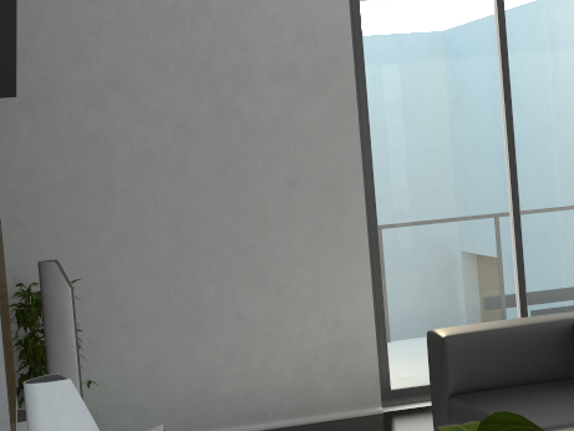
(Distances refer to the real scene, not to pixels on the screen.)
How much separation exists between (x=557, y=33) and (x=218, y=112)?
223 centimetres

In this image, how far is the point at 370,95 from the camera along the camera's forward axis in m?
6.59

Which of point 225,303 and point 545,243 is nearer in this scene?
point 225,303

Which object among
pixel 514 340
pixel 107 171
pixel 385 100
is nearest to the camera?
pixel 514 340

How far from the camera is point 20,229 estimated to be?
604 cm

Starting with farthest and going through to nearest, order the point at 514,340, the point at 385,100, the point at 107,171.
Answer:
the point at 385,100 > the point at 107,171 > the point at 514,340

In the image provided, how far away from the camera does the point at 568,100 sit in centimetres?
693

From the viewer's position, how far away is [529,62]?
686 centimetres

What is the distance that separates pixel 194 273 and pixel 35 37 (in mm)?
1584

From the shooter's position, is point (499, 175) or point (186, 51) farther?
point (499, 175)

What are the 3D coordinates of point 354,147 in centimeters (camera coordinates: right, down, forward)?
(39, -40, 648)

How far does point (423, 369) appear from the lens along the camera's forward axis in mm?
6745

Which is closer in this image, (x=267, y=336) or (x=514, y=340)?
(x=514, y=340)

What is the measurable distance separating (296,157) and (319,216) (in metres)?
0.37

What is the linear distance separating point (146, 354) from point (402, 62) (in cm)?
230

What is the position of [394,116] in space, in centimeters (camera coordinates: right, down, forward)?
(64, -60, 663)

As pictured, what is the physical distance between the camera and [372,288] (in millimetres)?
6646

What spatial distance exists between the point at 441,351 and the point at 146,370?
1820mm

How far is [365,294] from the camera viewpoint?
653cm

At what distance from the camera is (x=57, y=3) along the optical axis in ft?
19.8

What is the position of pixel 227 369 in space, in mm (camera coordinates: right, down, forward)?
(-343, 880, 6348)

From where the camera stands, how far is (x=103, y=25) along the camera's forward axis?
610 cm

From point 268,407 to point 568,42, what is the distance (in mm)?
2921
